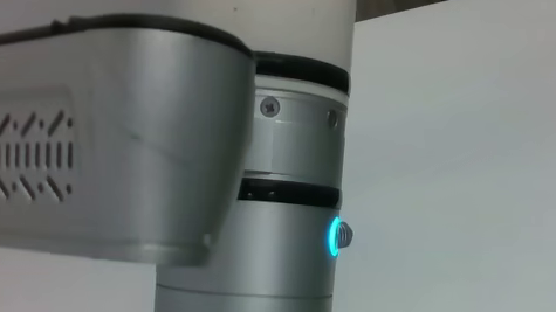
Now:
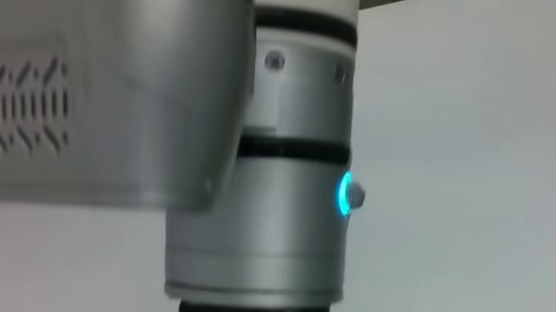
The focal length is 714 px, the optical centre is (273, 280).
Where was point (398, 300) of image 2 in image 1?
[395, 310]
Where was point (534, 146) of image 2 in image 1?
[533, 155]
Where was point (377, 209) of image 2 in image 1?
[374, 218]
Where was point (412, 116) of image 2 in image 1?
[410, 124]
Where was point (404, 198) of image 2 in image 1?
[402, 206]
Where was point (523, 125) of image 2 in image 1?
[522, 134]
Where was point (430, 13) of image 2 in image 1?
[429, 21]
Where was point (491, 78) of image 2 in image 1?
[490, 87]
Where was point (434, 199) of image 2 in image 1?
[432, 208]
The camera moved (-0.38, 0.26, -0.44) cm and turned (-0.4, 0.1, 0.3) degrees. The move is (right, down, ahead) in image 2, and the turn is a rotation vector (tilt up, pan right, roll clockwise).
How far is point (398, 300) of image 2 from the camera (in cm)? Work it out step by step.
Same point in image 1: (395, 310)
Lens distortion: small
Without the rotation = (395, 310) rotated by (0.4, -0.1, -0.3) degrees = (394, 304)
Shift in x = 394 − 398 = -4 px, too small to triangulate
Depth by eye ≈ 49.5 cm
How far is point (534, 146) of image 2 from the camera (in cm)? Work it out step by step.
Same point in image 1: (533, 155)
Lens distortion: small
Without the rotation = (533, 155) rotated by (0.4, -0.1, -0.3) degrees = (531, 149)
Shift in x = 531 − 534 = -3 px, too small to triangulate
Depth by eye ≈ 53.1 cm
